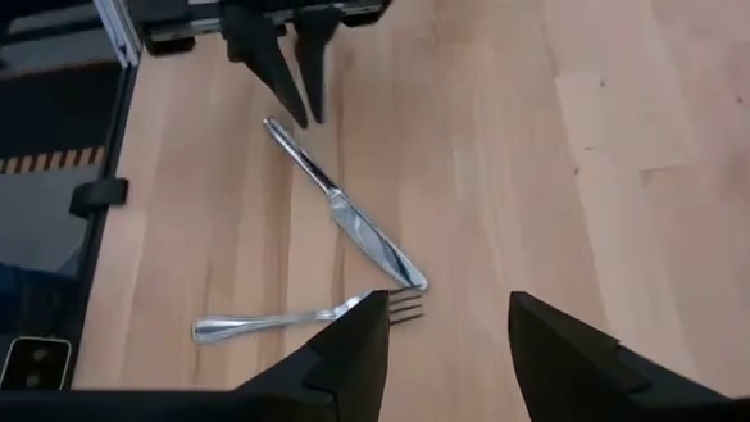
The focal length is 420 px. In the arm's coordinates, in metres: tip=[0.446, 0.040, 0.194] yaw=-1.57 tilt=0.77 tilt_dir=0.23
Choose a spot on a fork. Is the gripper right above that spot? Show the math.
Fork: pixel (214, 329)
Going straight down, the gripper lands at: (487, 363)
Offset right in the image ~ -0.211 m
Offset up in the image ~ 0.027 m
Image right, in the arm's axes = (cos(yaw), sin(yaw)) = (cos(-1.57), sin(-1.57)) = (0.001, -1.000)
Image up, in the arm's axes = (-sin(yaw), cos(yaw)) = (1.000, 0.001)
Move = offset right * image right + offset up * image up = -0.211 * (0.001, -1.000) + 0.027 * (1.000, 0.001) = (0.027, 0.211) m
Goal = tip + move = (0.446, 0.040) + (0.027, 0.211) = (0.473, 0.251) m
Distance to move = sqrt(0.027**2 + 0.211**2) = 0.213 m
Lined up (within 0.02 m)? 0.213 >= 0.02, so no
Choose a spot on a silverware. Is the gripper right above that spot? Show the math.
Silverware: pixel (380, 249)
Going straight down, the gripper lands at: (487, 363)
Offset right in the image ~ -0.078 m
Offset up in the image ~ 0.086 m
Image right, in the arm's axes = (cos(yaw), sin(yaw)) = (cos(-1.57), sin(-1.57)) = (0.001, -1.000)
Image up, in the arm's axes = (-sin(yaw), cos(yaw)) = (1.000, 0.001)
Move = offset right * image right + offset up * image up = -0.078 * (0.001, -1.000) + 0.086 * (1.000, 0.001) = (0.086, 0.078) m
Goal = tip + move = (0.446, 0.040) + (0.086, 0.078) = (0.532, 0.118) m
Distance to move = sqrt(0.086**2 + 0.078**2) = 0.116 m
Lined up (within 0.02 m)? 0.116 >= 0.02, so no
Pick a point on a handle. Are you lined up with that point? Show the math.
Handle: pixel (275, 127)
Going straight down, the gripper lands at: (487, 363)
Offset right in the image ~ -0.182 m
Offset up in the image ~ 0.212 m
Image right, in the arm's axes = (cos(yaw), sin(yaw)) = (cos(-1.57), sin(-1.57)) = (0.001, -1.000)
Image up, in the arm's axes = (-sin(yaw), cos(yaw)) = (1.000, 0.001)
Move = offset right * image right + offset up * image up = -0.182 * (0.001, -1.000) + 0.212 * (1.000, 0.001) = (0.212, 0.182) m
Goal = tip + move = (0.446, 0.040) + (0.212, 0.182) = (0.658, 0.222) m
Distance to move = sqrt(0.212**2 + 0.182**2) = 0.279 m
Lined up (within 0.02 m)? 0.279 >= 0.02, so no
